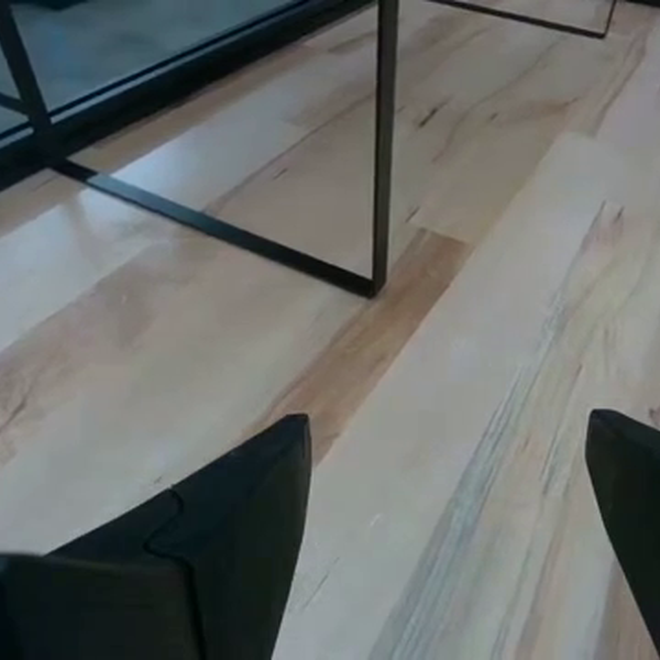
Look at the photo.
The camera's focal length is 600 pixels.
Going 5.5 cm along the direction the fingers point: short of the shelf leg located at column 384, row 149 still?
yes
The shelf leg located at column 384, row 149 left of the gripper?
yes
